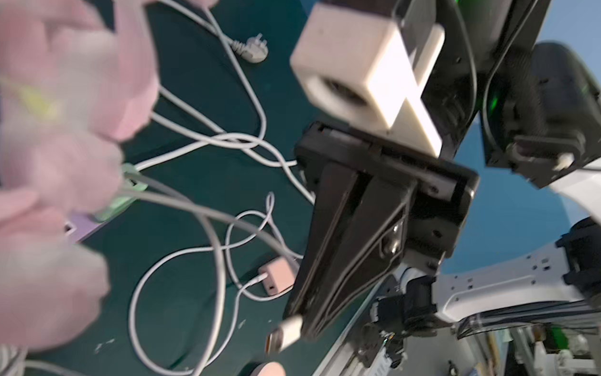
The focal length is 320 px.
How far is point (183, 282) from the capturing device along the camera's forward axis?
1.262 ft

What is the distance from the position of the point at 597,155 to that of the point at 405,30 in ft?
0.581

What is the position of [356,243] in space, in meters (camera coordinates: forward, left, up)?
(0.143, -0.026, -0.024)

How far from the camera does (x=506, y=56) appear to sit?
17.3cm

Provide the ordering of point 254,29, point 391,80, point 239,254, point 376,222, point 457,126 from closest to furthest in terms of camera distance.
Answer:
point 391,80 < point 376,222 < point 457,126 < point 239,254 < point 254,29

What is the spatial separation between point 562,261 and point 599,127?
257 millimetres

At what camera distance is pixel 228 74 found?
0.532 m

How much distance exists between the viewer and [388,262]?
0.567ft

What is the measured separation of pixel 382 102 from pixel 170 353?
355 mm

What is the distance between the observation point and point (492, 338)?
89.6 centimetres

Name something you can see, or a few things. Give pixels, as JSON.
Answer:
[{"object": "white cable plug", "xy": [287, 334]}]

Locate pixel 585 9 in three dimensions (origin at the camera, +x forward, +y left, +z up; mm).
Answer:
(478, -459, 270)

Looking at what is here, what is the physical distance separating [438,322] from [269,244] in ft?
0.972

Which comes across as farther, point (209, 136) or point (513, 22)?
point (209, 136)

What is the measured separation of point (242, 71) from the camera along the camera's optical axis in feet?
1.782

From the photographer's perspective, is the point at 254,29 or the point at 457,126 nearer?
the point at 457,126

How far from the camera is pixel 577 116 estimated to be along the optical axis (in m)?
0.173

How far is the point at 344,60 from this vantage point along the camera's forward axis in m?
0.094
